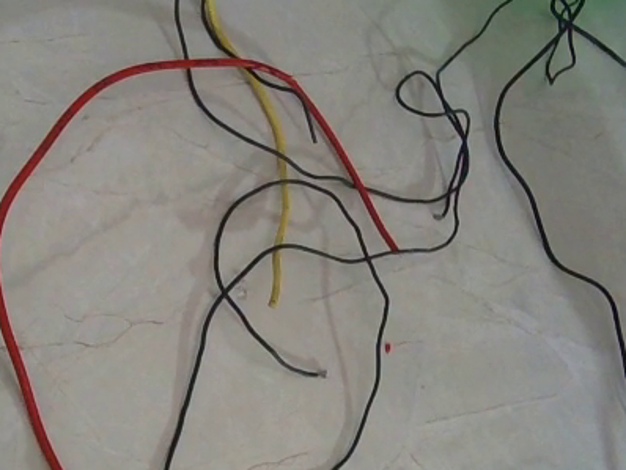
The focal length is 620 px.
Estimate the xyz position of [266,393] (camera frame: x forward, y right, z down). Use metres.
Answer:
(0.242, -0.019, 0.063)

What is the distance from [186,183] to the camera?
244 mm

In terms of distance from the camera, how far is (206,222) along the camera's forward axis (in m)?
0.24

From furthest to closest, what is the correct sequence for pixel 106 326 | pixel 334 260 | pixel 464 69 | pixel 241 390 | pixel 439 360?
pixel 464 69, pixel 439 360, pixel 334 260, pixel 241 390, pixel 106 326

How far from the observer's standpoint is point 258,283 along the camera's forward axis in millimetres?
252

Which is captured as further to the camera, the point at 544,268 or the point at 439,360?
the point at 544,268

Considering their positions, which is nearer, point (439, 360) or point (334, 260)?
point (334, 260)

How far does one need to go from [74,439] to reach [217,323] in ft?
0.23

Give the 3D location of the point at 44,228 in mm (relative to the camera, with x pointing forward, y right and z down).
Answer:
(207, -93, -3)

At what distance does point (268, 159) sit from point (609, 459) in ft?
0.86

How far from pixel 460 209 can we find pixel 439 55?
87 mm

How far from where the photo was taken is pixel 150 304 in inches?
8.77

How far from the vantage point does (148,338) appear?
219 mm

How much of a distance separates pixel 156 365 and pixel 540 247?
240mm

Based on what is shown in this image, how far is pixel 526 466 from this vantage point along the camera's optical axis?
1.044ft

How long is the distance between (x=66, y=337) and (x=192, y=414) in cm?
5.5

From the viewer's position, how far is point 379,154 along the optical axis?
310 mm

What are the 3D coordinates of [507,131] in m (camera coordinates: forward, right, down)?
(0.374, 0.110, -0.058)

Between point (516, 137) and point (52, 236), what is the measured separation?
0.27 metres

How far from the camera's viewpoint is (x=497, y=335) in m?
0.33

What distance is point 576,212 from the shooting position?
1.298 ft

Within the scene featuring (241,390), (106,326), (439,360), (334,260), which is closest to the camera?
(106,326)

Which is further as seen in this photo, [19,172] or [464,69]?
[464,69]
